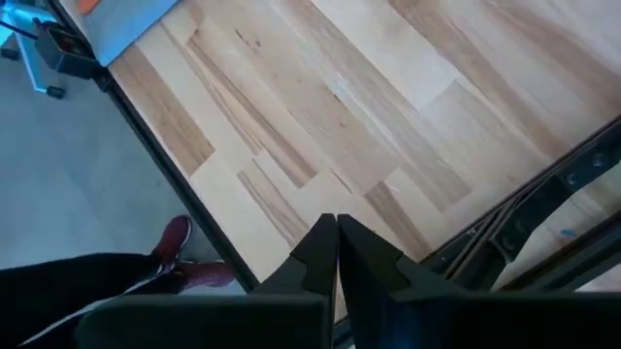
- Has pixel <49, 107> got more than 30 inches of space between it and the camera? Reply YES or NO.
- YES
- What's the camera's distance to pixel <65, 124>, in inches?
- From where the picture was taken, pixel <65, 124> is about 58.4 inches away.
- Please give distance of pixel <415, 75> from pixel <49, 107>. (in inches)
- A straight line from pixel <415, 75> to pixel <49, 107> would be 73.4 inches long.
